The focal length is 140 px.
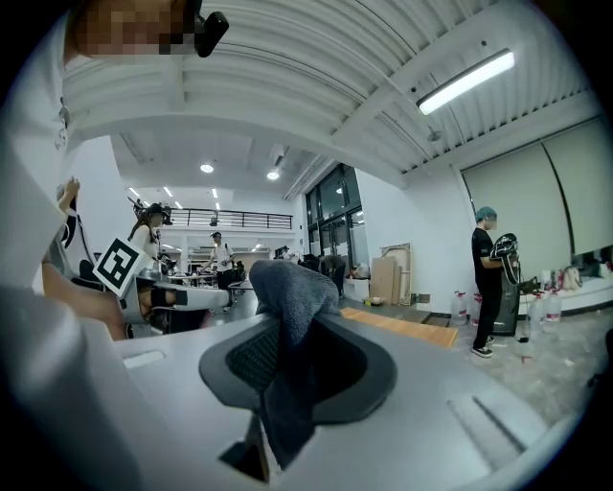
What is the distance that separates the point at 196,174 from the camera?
18.070ft

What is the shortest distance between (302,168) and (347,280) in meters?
5.186

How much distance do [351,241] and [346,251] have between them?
414 mm

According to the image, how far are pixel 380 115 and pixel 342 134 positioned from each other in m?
0.558

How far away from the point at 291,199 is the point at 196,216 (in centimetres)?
513.3

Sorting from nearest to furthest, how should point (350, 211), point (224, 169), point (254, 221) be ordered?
point (350, 211) → point (224, 169) → point (254, 221)

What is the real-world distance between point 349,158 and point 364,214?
2161mm

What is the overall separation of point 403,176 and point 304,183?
4.918 metres

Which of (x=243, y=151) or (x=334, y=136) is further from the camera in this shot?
(x=243, y=151)

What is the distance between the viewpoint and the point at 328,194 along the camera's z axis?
236.96 inches

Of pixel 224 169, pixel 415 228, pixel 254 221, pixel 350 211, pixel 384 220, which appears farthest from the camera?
pixel 254 221

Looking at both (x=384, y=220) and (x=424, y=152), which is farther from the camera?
(x=384, y=220)

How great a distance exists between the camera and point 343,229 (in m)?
5.065

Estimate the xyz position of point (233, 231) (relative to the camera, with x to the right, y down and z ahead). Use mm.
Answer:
(-3391, -443, 6544)

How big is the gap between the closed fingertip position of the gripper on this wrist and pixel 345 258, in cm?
498.2

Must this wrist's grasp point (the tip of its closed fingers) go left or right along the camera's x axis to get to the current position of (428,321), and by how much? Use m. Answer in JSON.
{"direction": "right", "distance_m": 2.069}

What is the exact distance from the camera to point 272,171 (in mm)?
6365

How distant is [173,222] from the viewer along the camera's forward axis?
5.764 metres

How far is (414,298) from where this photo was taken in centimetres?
239.6

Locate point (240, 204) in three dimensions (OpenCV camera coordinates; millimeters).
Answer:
(-3238, -1850, 6990)

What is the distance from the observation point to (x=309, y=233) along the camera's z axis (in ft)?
23.331

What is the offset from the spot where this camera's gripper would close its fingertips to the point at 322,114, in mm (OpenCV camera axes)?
(224, -1561, 1301)

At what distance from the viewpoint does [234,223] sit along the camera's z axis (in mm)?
6792

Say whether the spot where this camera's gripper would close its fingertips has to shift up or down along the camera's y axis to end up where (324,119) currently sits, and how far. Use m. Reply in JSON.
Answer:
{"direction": "up", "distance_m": 1.551}

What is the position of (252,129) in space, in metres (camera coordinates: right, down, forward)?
(-0.566, -1.214, 1.315)

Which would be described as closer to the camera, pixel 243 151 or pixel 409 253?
pixel 409 253

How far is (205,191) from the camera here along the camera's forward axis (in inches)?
253.56
